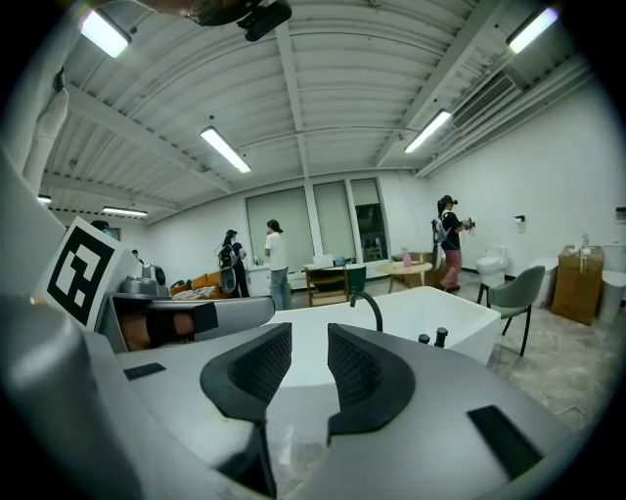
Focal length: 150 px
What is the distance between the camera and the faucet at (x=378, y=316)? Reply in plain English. Along the camera's viewing axis, the faucet at (x=378, y=316) is 0.48 m out.
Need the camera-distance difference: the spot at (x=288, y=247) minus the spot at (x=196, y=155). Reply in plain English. The offset in depth of the spot at (x=288, y=247) relative to the spot at (x=196, y=155) is 1.66 m.
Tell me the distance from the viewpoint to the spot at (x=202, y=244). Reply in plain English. In this image, the depth of the spot at (x=202, y=244) is roughly 3.36 m.
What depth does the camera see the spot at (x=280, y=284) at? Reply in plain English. As far as I can tell, the spot at (x=280, y=284) is 2.14 m from the camera.
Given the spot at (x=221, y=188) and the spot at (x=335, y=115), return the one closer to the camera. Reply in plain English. The spot at (x=221, y=188) and the spot at (x=335, y=115) differ in depth, and the closer of them is the spot at (x=335, y=115).
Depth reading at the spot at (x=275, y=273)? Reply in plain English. The camera sees the spot at (x=275, y=273) at a depth of 2.08 m.
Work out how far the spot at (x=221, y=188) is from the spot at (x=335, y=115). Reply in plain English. Taking depth into account, the spot at (x=221, y=188) and the spot at (x=335, y=115) are 2.66 m apart.
